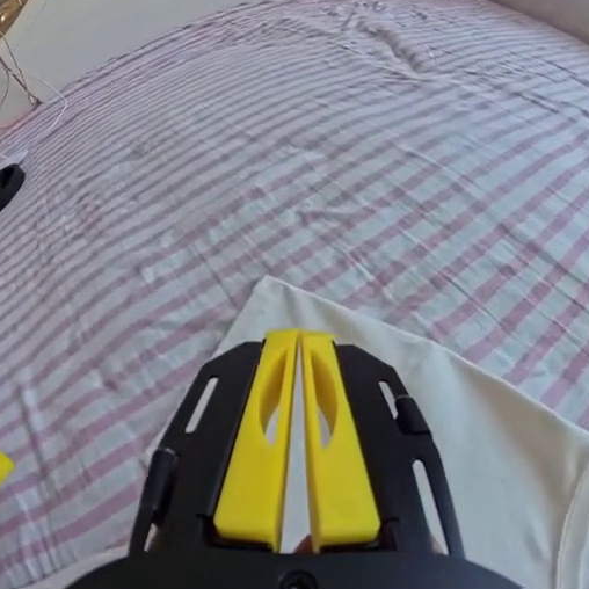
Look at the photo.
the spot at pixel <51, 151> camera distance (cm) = 65.1
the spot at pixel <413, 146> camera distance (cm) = 42.1
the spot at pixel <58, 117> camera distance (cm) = 75.1
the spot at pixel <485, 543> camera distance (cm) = 17.0
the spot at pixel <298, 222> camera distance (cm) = 37.3
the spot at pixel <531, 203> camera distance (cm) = 34.1
